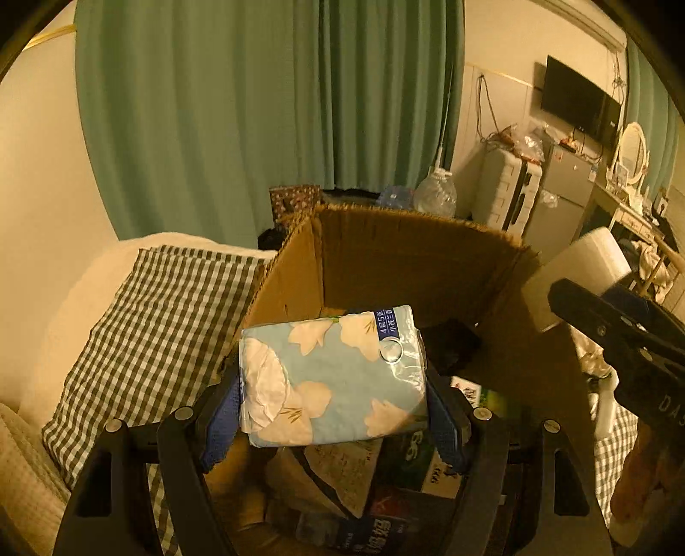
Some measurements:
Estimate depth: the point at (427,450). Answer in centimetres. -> 14.8 centimetres from the camera.
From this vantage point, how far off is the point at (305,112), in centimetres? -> About 133.1 centimetres.
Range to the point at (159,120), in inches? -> Its depth is about 18.8 inches.
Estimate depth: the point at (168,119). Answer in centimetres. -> Depth: 50.2 centimetres.
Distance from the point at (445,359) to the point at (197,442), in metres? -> Estimated: 0.248 metres.
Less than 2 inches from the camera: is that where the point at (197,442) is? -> no
